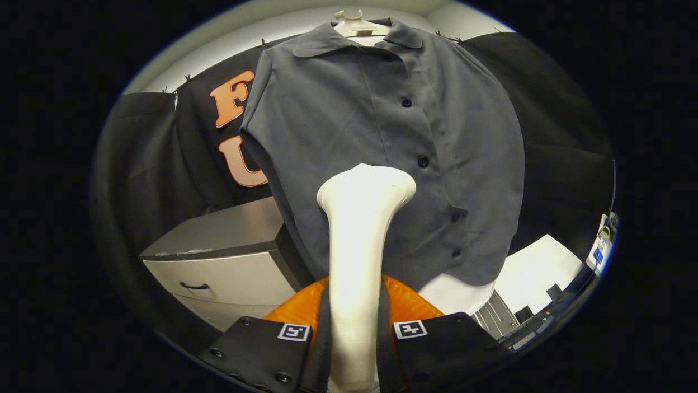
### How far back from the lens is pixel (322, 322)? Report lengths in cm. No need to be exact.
Roughly 7 centimetres from the viewpoint.

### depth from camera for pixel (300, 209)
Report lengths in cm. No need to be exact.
Its depth is about 23 centimetres.

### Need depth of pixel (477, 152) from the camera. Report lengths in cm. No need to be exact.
23 centimetres.

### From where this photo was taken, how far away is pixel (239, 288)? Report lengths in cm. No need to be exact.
The camera is 28 centimetres from pixel (239, 288).

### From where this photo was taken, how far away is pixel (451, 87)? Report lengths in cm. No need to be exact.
Roughly 21 centimetres from the viewpoint.

